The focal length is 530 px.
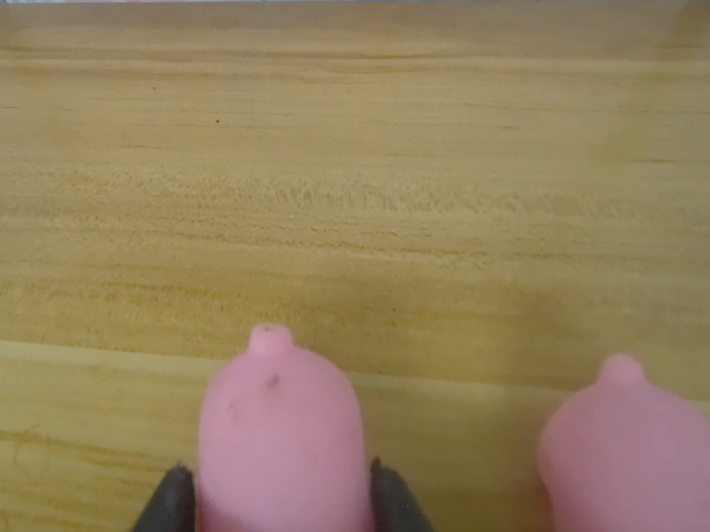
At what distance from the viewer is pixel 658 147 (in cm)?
16.1

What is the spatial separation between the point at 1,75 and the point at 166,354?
12.9cm

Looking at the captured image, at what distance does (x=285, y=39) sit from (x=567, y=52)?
96 mm

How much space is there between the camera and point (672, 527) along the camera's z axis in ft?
0.293

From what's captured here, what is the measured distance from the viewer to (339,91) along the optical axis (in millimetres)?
170

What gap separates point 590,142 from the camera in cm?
16.1

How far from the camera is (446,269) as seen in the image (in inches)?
5.49

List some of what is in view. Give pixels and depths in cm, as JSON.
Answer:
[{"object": "pink plastic pig", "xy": [279, 418], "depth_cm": 8.5}]

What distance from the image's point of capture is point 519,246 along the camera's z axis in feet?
0.470

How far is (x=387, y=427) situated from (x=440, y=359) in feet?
0.063

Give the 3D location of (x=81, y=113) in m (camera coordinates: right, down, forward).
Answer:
(-0.093, -0.048, 0.165)

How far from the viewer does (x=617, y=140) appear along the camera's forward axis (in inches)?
6.38

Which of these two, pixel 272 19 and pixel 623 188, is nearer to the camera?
pixel 623 188

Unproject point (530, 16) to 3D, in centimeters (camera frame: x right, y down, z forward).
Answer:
(6.1, -8.4, 19.0)

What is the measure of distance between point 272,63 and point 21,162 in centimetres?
8.8

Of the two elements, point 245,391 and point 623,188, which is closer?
point 245,391

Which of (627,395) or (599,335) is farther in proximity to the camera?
(599,335)

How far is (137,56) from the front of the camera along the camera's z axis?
179 mm
